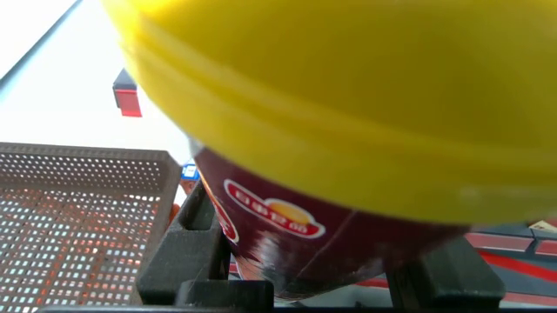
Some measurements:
Operator: In this picture, how far from the camera is the spot at <45, 285>?
Robot: The depth is 37.4 cm.
Operator: Measure the perforated metal basket at <78, 217> to the spot at <52, 255>, straight line.
Robot: It's about 5.8 cm.
Operator: Please verify whether the lens is less than 20 cm from the perforated metal basket at <78, 217>.
Robot: nope
Operator: Find the depth of the spot at <92, 275>.
Robot: 38.4 cm from the camera.
Operator: what depth is the spot at <68, 156> at
Robot: It's 37.9 cm away.
Operator: What's the distance from my viewpoint to the spot at <72, 259>?
Robot: The spot at <72, 259> sits about 39.1 cm away.
Operator: How far is the spot at <48, 255> from me, looking through this camera?
Robot: Approximately 39.3 cm.
